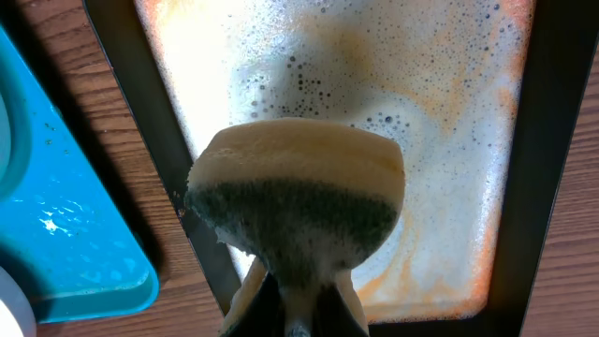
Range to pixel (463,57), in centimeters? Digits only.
14.5
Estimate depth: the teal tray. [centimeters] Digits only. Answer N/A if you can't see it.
22.7
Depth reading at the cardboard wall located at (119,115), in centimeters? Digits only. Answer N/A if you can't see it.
N/A
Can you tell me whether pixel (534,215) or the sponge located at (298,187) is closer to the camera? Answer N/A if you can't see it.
sponge located at (298,187)
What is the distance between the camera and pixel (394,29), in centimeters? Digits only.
14.1
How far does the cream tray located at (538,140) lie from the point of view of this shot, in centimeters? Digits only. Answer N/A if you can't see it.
14.4
